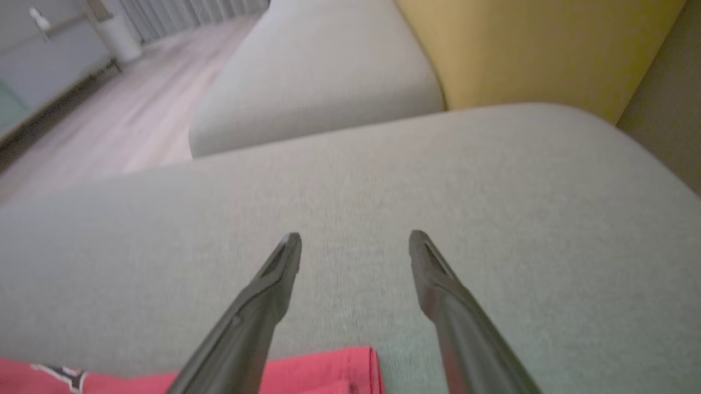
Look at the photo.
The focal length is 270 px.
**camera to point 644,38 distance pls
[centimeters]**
36.8 centimeters.

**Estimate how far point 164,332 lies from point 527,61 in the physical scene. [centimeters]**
56.6 centimeters.

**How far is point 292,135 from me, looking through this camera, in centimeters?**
54.5 centimeters.

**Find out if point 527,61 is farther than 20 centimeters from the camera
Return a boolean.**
True

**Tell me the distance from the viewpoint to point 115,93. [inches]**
80.8 inches.

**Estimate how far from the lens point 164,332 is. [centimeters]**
21.5 centimeters.

